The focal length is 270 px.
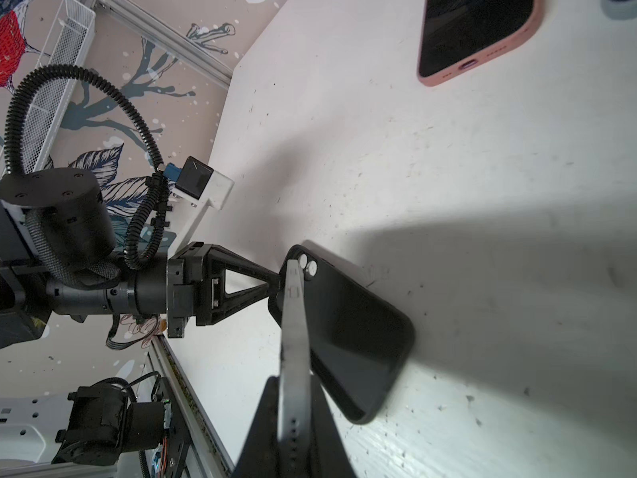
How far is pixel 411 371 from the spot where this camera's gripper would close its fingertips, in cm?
10.5

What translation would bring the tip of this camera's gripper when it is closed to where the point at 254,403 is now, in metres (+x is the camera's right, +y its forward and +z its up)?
(-0.058, 0.187, -0.114)

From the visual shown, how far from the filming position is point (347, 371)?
0.656 ft

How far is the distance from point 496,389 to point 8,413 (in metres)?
0.51

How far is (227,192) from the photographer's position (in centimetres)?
24.3

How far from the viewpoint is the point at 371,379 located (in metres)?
0.18

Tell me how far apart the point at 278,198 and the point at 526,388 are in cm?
28.8

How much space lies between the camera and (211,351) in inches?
15.49

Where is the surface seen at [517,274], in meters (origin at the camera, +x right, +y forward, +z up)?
(0.099, 0.146, -0.017)

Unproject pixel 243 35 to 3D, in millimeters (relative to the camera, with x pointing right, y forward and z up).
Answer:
(-189, 648, 477)

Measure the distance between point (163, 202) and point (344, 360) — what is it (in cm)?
20.3

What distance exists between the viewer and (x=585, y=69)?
0.15 metres

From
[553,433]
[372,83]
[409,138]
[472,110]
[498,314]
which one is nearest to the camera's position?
[553,433]

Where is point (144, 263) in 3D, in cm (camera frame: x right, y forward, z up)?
(-15.5, 22.3, -2.0)

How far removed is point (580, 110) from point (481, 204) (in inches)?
2.24

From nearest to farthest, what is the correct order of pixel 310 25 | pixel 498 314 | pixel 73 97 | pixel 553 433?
pixel 553 433 → pixel 498 314 → pixel 310 25 → pixel 73 97

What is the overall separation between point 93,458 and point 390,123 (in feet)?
1.75

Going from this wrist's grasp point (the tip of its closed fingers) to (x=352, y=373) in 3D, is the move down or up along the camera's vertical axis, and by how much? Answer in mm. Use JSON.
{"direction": "down", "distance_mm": 41}

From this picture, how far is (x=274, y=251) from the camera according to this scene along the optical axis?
326 mm

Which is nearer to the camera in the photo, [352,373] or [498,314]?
[498,314]

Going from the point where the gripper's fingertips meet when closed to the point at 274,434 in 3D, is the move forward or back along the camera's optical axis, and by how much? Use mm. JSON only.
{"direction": "back", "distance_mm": 27}

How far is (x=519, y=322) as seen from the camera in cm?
14.1

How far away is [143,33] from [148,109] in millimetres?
180

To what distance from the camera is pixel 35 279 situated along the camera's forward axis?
0.642 ft

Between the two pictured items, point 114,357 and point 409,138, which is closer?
point 409,138

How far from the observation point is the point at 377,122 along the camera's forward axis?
249mm

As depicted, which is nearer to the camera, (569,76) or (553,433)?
(553,433)
